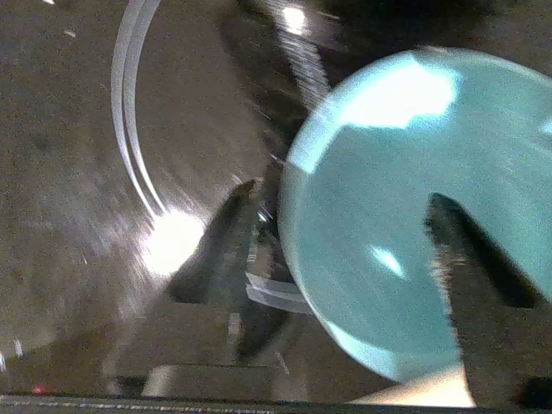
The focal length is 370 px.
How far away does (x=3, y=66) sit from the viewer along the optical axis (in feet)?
0.700

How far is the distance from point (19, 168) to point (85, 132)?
0.044m

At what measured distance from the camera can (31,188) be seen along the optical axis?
224mm

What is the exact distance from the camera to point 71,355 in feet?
0.791

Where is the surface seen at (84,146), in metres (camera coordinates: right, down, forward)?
(-0.106, -0.034, 0.219)

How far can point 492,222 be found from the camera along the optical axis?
0.153 m

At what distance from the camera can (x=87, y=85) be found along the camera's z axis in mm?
212

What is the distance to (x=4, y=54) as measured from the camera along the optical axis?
0.212 metres

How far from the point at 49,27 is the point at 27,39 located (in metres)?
0.014

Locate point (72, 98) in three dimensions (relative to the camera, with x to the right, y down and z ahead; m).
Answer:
(-0.110, -0.059, 0.213)

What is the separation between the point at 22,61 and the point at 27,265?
0.116 metres

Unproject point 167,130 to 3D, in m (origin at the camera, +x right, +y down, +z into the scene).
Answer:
(-0.060, -0.043, 0.216)

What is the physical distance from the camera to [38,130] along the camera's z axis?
218 millimetres

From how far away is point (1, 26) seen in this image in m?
0.208

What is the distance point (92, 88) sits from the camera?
212mm
